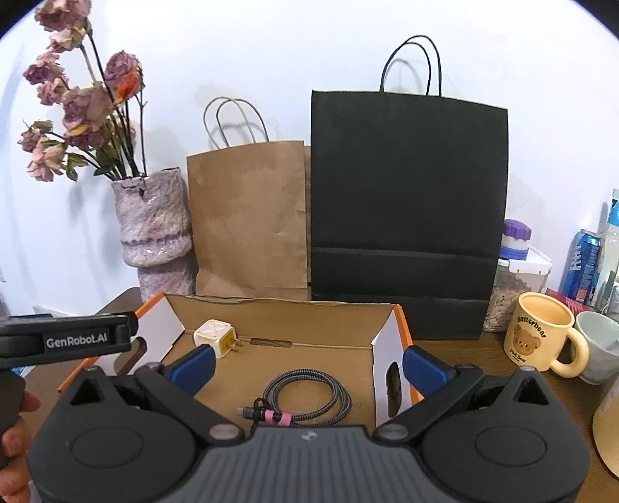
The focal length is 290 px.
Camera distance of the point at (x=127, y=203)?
It's 36.5 cm away.
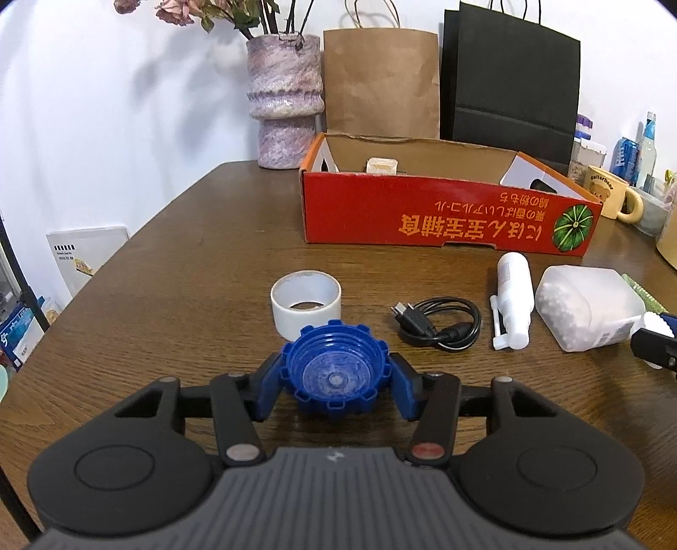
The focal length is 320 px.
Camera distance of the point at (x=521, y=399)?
It's 8.2 cm away.
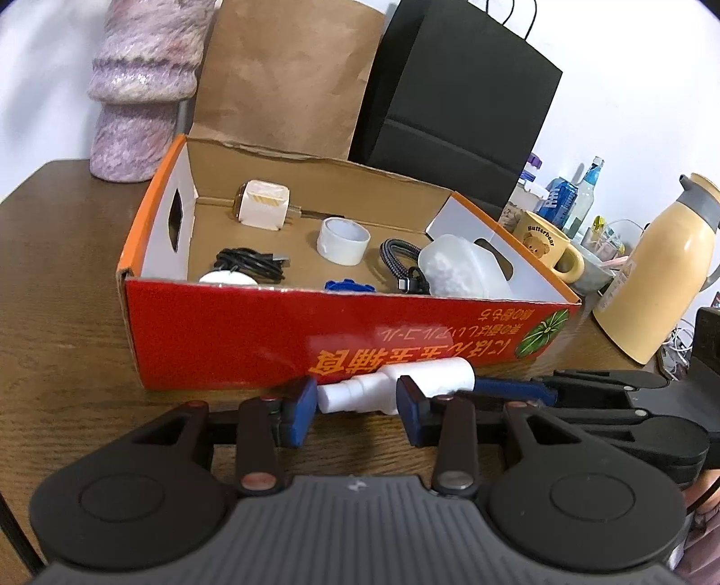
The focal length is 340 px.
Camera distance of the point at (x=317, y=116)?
It's 35.7 cm away.
